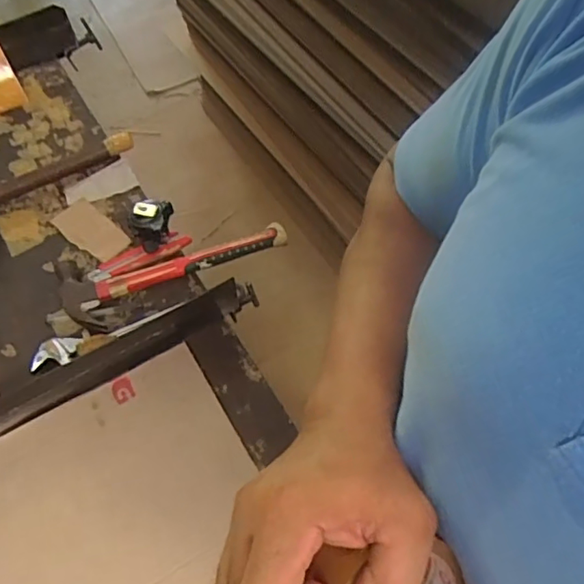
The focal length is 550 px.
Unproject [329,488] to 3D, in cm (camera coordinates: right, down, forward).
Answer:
(2.0, 10.2, 28.4)

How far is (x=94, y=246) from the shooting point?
32.90 inches

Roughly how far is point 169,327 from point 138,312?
0.321 feet

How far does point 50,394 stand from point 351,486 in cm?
51.2

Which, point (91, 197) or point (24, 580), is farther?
point (91, 197)

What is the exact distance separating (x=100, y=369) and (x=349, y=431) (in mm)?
459

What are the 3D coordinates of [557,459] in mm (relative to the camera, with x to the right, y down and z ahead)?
(102, 64, 210)

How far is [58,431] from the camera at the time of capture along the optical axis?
0.673m

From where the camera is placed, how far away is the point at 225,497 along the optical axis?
2.122 feet

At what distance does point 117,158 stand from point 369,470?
30.65 inches

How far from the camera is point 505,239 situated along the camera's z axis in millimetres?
240

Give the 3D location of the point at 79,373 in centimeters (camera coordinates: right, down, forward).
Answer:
(-26.3, 10.1, 67.6)

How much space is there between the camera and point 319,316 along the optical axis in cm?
182.8

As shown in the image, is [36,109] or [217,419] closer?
[217,419]

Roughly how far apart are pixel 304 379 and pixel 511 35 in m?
1.436

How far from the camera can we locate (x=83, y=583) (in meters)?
0.597

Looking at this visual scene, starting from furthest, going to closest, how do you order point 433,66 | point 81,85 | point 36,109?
point 81,85
point 433,66
point 36,109

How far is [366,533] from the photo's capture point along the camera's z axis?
0.936 ft

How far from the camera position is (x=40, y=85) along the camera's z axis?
3.358 feet

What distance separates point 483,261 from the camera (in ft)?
0.819

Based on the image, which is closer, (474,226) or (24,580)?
(474,226)

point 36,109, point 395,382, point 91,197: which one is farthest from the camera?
point 36,109
